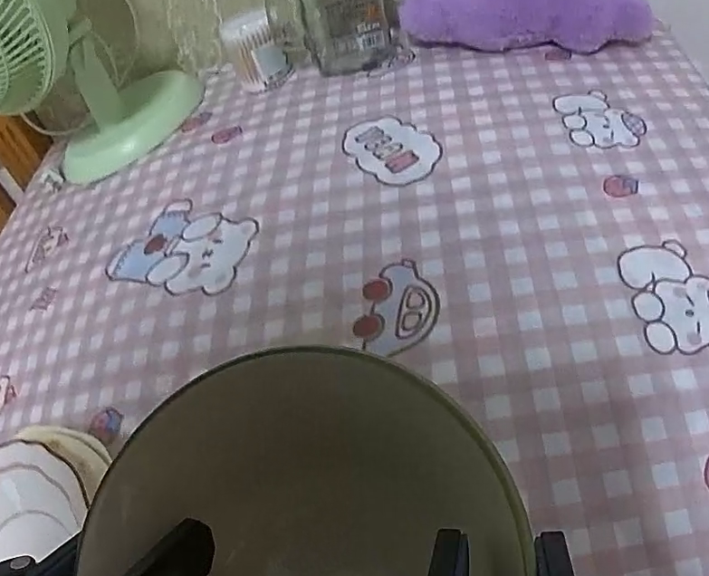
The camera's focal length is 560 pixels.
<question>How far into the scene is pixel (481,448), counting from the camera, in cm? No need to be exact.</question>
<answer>12 cm from the camera.</answer>
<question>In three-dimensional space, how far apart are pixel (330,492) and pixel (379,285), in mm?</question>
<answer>Approximately 184 mm.</answer>
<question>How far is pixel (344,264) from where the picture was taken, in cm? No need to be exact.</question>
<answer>Pixel (344,264) sits about 35 cm away.</answer>
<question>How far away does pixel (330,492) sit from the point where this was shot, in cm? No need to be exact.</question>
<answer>About 16 cm from the camera.</answer>
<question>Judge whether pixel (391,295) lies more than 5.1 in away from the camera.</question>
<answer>yep</answer>
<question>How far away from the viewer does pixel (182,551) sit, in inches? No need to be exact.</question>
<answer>6 in.</answer>
